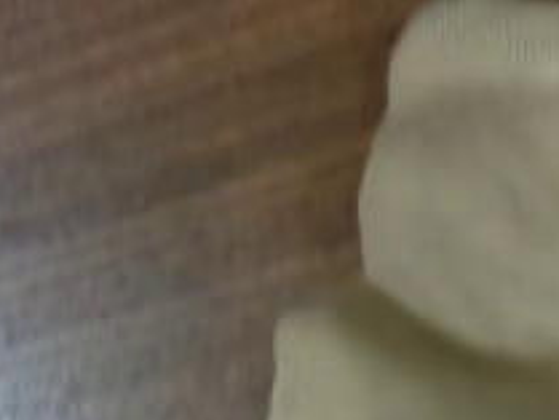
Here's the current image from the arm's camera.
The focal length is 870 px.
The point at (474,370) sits 12.0 cm from the camera.
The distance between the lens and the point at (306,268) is 14.3 cm.
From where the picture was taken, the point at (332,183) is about 14.2 cm away.
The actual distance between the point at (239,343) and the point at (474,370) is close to 4.2 cm.
